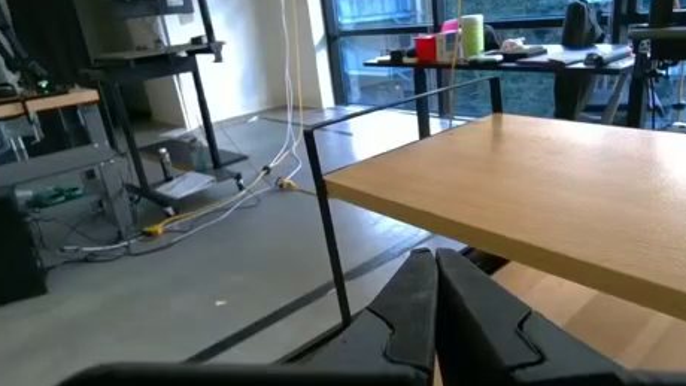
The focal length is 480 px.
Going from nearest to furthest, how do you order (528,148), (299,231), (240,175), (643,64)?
(528,148) → (643,64) → (299,231) → (240,175)

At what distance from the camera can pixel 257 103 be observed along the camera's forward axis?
16.688ft

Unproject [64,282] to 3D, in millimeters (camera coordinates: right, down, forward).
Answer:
(-1341, 434, 2479)

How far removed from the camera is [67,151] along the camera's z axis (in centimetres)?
284.1

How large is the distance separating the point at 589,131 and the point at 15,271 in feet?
8.81

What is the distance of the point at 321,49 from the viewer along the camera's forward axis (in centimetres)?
493.2

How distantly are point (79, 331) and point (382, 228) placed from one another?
4.606ft

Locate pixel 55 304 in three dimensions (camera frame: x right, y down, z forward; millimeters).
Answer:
(-1276, 500, 2289)

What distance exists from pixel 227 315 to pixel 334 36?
3621mm

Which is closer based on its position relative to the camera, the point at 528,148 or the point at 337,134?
the point at 528,148

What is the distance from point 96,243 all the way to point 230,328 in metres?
1.29

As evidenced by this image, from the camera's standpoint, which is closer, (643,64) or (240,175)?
(643,64)

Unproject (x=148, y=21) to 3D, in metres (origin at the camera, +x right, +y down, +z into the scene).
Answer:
(-1.194, -1.063, 3.093)

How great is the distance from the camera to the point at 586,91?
8.884 ft

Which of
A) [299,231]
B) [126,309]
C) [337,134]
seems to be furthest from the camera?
[337,134]

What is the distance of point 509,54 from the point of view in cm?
233.7

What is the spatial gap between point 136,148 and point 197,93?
20.08 inches

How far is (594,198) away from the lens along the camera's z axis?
9.02 inches

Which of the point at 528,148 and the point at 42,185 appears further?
the point at 42,185

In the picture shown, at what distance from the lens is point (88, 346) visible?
1.94 meters

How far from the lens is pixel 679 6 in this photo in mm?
1069

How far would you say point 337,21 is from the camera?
4.86m

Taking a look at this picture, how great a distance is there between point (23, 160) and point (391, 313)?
131.95 inches
